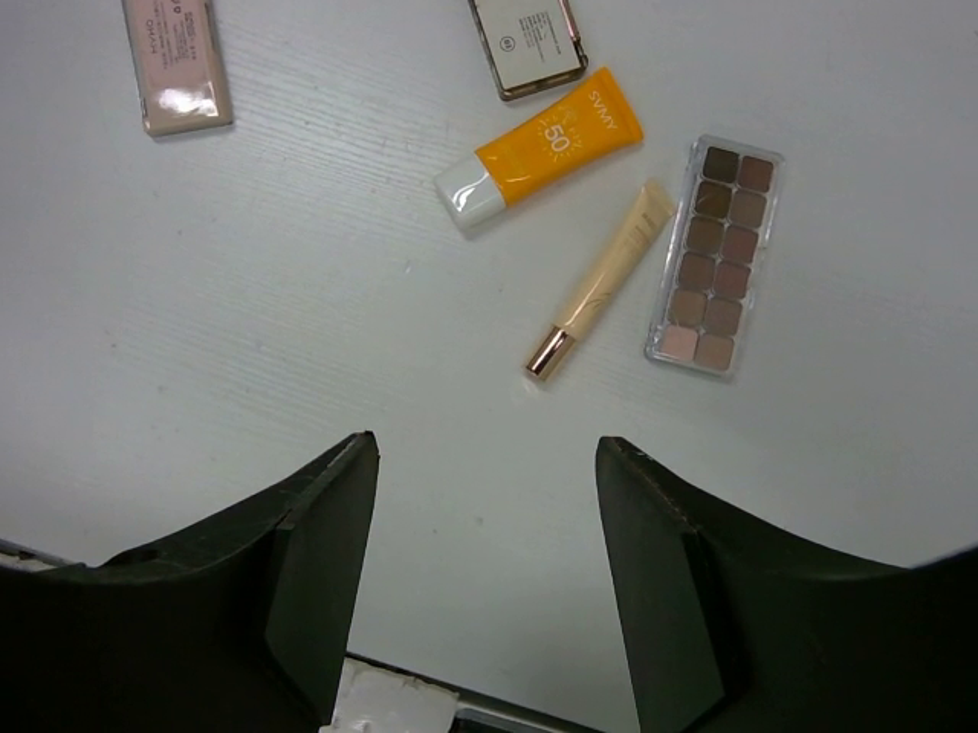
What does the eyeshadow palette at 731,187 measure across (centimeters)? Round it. 5 cm
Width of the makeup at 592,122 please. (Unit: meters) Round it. 0.03 m
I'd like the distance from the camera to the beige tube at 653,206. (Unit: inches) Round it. 13 in
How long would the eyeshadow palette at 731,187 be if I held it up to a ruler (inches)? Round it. 5 in
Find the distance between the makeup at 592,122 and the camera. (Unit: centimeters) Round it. 32 cm
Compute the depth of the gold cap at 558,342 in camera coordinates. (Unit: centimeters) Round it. 32 cm
